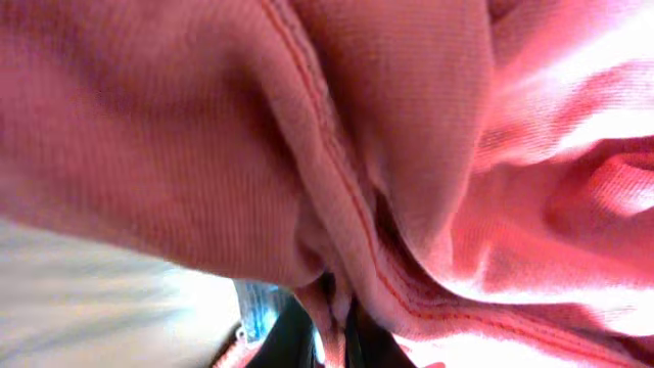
Depth estimate for the spot at pixel (96,63), please. In meters, please.
Answer:
Approximately 0.062 metres.
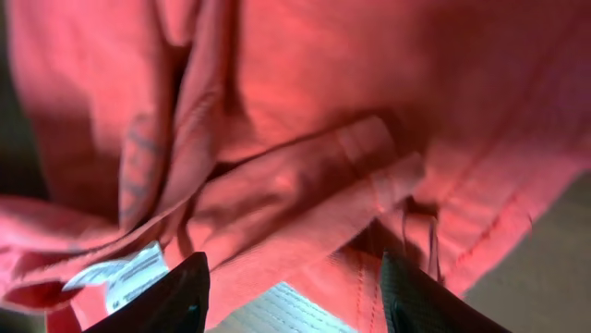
Depth estimate for the spot at pixel (487,166), please. In meters, please.
Answer:
Approximately 0.121 metres.
